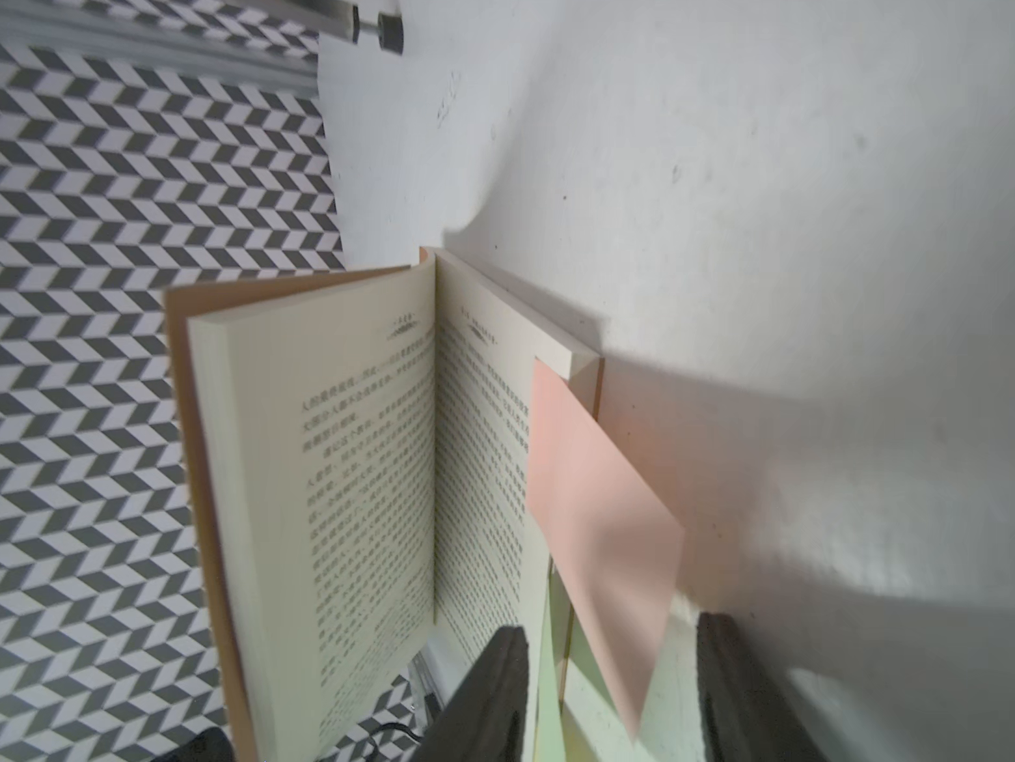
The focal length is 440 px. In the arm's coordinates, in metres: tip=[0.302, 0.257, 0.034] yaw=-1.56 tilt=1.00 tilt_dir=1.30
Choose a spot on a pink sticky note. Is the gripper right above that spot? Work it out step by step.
Pink sticky note: pixel (595, 515)
Going straight down, the gripper lands at: (568, 631)
Offset right in the image ≈ -0.011 m (measured in the arm's xy plane; from this camera angle, the point appears right of the landing spot)
Offset up in the image ≈ 0.016 m
Image right, in the arm's axes = (cos(yaw), sin(yaw)) = (cos(-1.56), sin(-1.56)) = (0.011, -1.000)
Image up, in the arm's axes = (-sin(yaw), cos(yaw)) = (1.000, 0.011)
Move = offset right * image right + offset up * image up = -0.011 * (0.011, -1.000) + 0.016 * (1.000, 0.011) = (0.016, 0.011) m
Target = tip + move = (0.302, 0.257) + (0.016, 0.011) = (0.318, 0.268) m
Distance to move = sqrt(0.016^2 + 0.011^2) = 0.019 m
Lined up (within 0.02 m)? 0.019 < 0.02, so yes
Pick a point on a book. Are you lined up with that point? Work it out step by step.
Book: pixel (360, 454)
Going straight down, the gripper lands at: (568, 631)
Offset right in the image ≈ -0.098 m
Offset up in the image ≈ 0.011 m
Image right, in the arm's axes = (cos(yaw), sin(yaw)) = (cos(-1.56), sin(-1.56)) = (0.011, -1.000)
Image up, in the arm's axes = (-sin(yaw), cos(yaw)) = (1.000, 0.011)
Move = offset right * image right + offset up * image up = -0.098 * (0.011, -1.000) + 0.011 * (1.000, 0.011) = (0.010, 0.098) m
Target = tip + move = (0.302, 0.257) + (0.010, 0.098) = (0.312, 0.355) m
Distance to move = sqrt(0.010^2 + 0.098^2) = 0.099 m
Lined up (within 0.02 m)? 0.099 >= 0.02, so no
